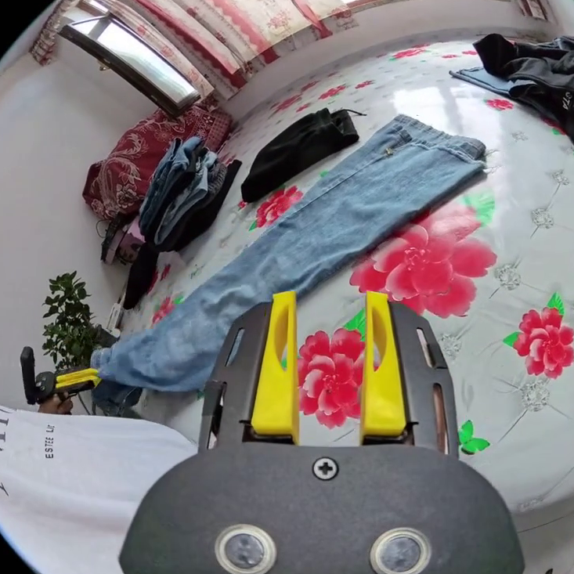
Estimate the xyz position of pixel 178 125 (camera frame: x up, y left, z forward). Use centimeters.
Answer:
(108.5, 77.2, 118.8)

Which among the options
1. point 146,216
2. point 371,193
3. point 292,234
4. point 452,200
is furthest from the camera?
point 146,216

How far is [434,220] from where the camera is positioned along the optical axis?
26.2 cm

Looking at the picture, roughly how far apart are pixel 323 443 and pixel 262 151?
0.75 m

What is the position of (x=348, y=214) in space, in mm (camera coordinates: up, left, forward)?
(124, -103, 354)

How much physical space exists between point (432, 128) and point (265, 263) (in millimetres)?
450

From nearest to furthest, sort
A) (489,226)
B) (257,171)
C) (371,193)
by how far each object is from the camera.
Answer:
(489,226)
(371,193)
(257,171)

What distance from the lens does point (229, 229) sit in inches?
25.47

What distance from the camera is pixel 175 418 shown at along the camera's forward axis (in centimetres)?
43.9

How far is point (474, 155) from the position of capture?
247mm

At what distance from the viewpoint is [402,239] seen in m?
0.28

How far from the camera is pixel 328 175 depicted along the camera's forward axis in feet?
1.41

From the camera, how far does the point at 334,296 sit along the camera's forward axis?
31.6 cm

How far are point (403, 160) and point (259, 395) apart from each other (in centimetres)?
43.8

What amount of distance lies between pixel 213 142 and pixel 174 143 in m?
0.89

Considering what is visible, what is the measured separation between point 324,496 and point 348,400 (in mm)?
231

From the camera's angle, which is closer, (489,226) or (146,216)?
(489,226)

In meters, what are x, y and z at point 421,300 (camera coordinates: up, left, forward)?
(-0.015, -0.162, 0.233)

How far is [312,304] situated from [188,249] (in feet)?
2.12

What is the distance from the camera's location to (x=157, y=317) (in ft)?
2.40

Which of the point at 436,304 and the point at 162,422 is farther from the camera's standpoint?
the point at 162,422

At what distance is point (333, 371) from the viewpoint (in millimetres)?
267
